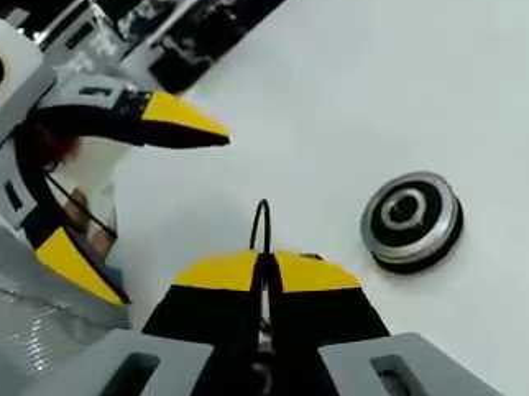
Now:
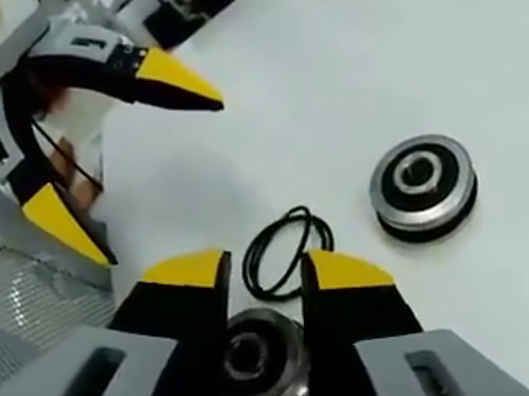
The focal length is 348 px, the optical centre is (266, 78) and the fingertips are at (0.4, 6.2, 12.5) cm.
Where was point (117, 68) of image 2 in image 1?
[124, 113]
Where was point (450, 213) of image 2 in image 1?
[436, 243]
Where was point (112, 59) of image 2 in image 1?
[118, 105]
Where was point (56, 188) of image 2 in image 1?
[69, 232]
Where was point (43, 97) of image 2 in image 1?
[54, 148]
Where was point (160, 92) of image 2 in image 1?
[167, 133]
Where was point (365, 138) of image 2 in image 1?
[359, 178]
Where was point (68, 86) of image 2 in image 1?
[78, 135]
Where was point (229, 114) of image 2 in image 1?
[235, 150]
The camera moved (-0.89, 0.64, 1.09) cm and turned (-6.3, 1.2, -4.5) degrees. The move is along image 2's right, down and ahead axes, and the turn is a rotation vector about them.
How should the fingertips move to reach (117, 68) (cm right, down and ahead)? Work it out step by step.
In image 1: (124, 113)
Lens distortion: small
With the camera's turn undone = (124, 113) rotated by (6.3, -1.2, 4.5) degrees = (115, 63)
Disparity in y = 63 - 68 = -5 px, too small to triangulate
Depth: about 17.4 cm
Right of the camera: about -7.9 cm
Down from the camera: about -0.6 cm
From the fingertips = (right, down, depth) - fingertips = (-7.9, -0.6, 17.4) - (0.4, 6.2, 12.5) = (-8.3, -6.8, 4.9) cm
Between the fingers? no
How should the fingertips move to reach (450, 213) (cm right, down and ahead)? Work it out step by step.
In image 1: (436, 243)
Lens distortion: large, but it mostly cancels out here
With the camera's turn undone = (436, 243) rotated by (6.3, -1.2, 4.5) degrees = (408, 209)
Disparity in x = 408 - 450 = -42 px
Pixels from centre = 408 - 266 = 142 px
Depth = (focal length * move right - pixels from centre * move ahead) / disparity = (348 * (-0.89) - 142 * 1.09) / (-42) = (-309.72 - 154.78) / (-42) = -464.5 / (-42) = 11.1 cm
Right of the camera: about 6.9 cm
Down from the camera: about 5.1 cm
From the fingertips = (right, down, depth) - fingertips = (6.9, 5.1, 11.1) - (0.4, 6.2, 12.5) = (6.5, -1.1, -1.4) cm
Between the fingers? no
